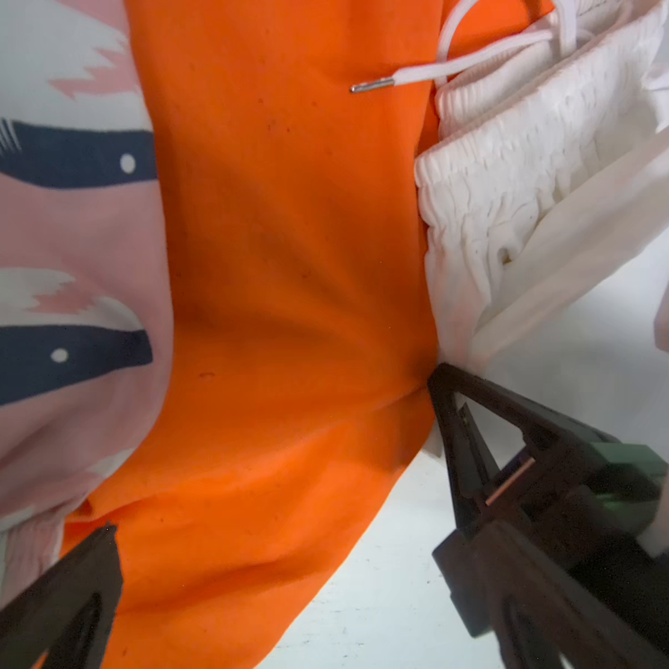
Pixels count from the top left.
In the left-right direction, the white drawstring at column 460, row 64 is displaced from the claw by 70 millimeters to the right.
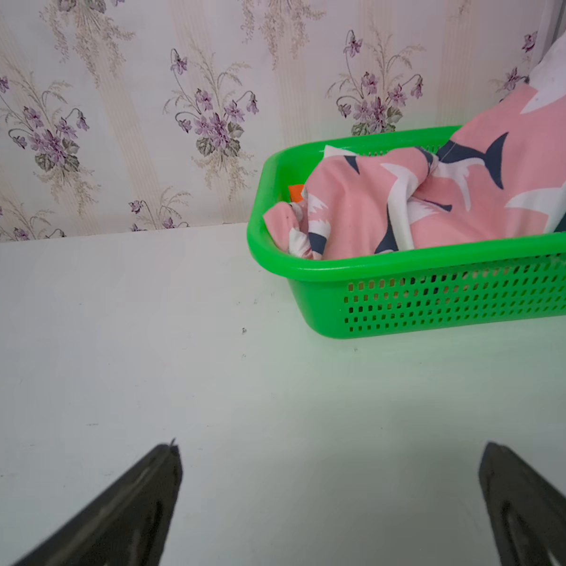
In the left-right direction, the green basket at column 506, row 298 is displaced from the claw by 145 millimeters to the right.
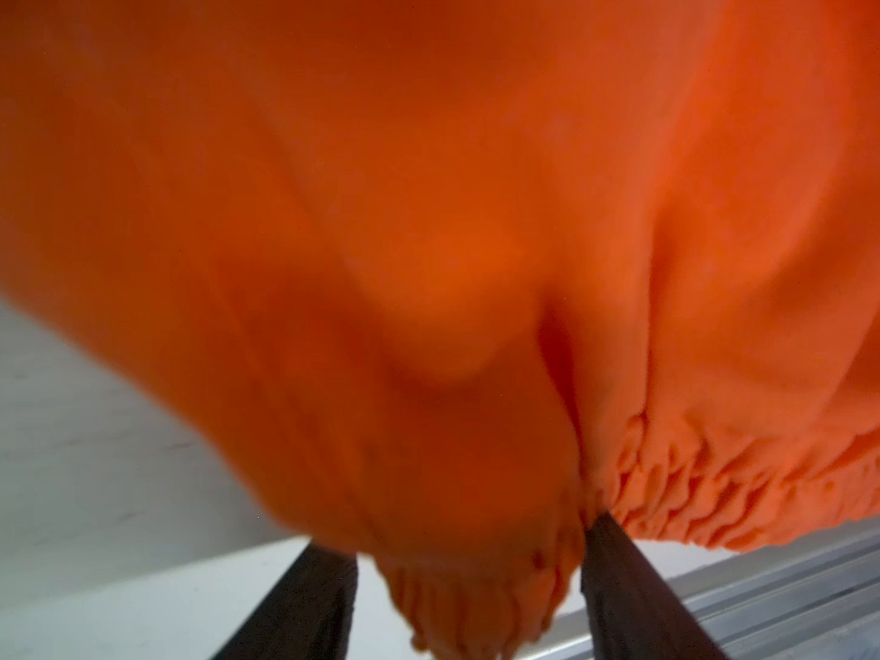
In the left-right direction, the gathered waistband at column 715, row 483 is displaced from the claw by 62 millimeters to the right.
